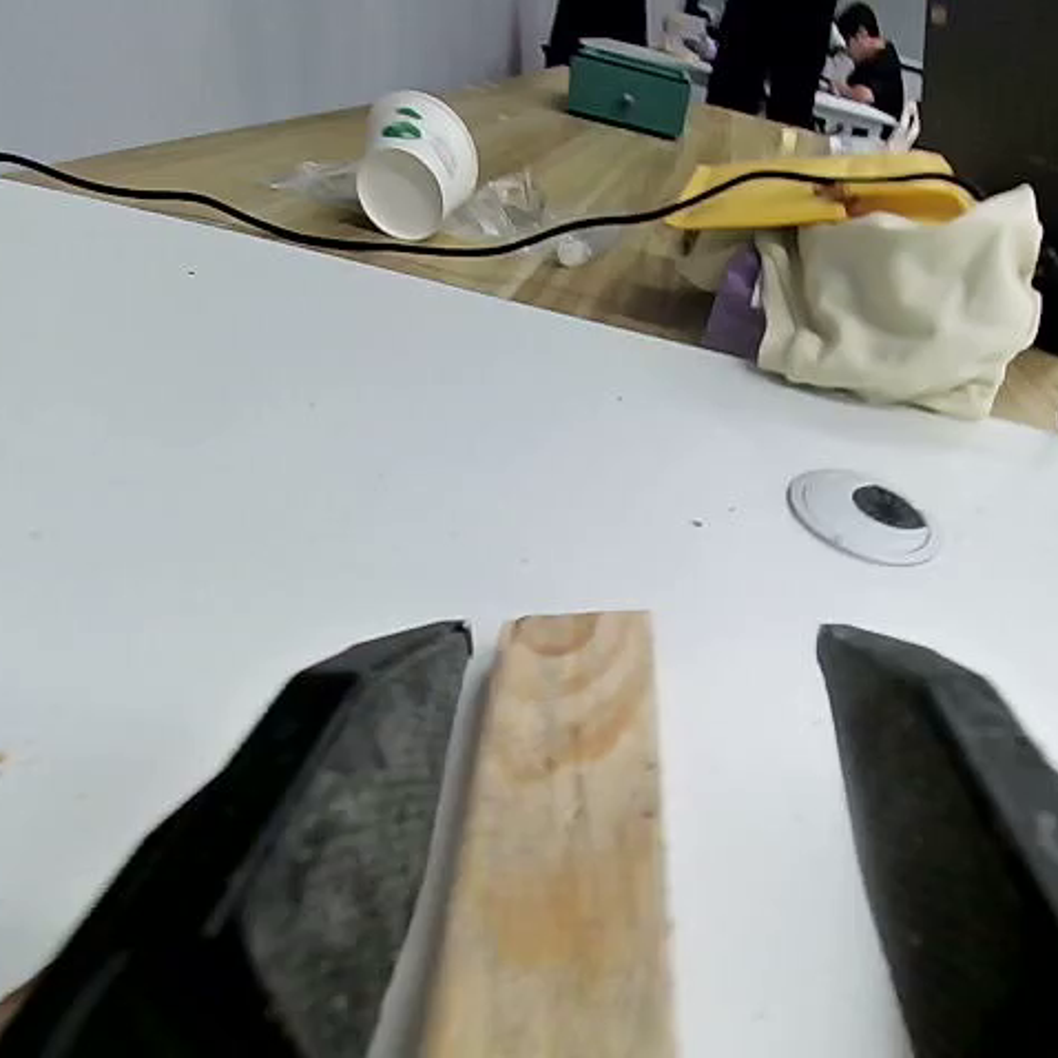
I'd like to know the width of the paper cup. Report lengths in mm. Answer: I'd say 69 millimeters.
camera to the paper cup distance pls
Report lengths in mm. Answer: It's roughly 394 millimeters from the lens.
